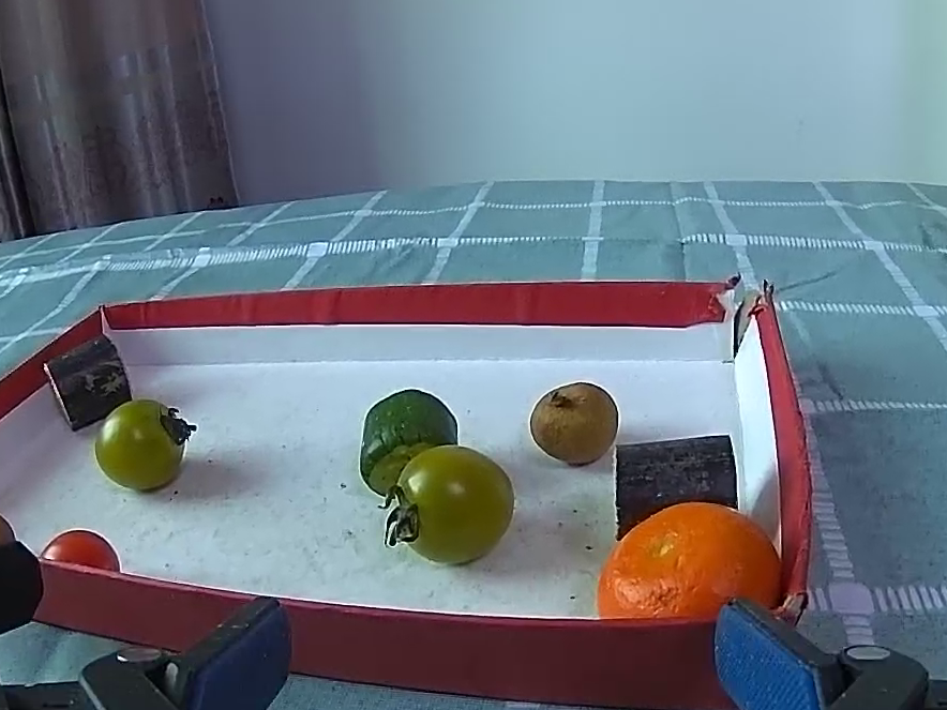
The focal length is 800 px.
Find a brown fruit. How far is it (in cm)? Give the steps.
Position in the image: (575, 422)
Edge pixels: (546, 453), (606, 393)
Apparent size = sqrt((606 - 546)**2 + (453 - 393)**2) = 85 px
Physical size ~ 2.9 cm
Distance from the camera = focal length * physical size / apparent size = 800 * 2.9 / 85 = 27.3 cm
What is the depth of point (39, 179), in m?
1.00
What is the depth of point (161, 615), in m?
0.20
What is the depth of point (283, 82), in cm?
125.5
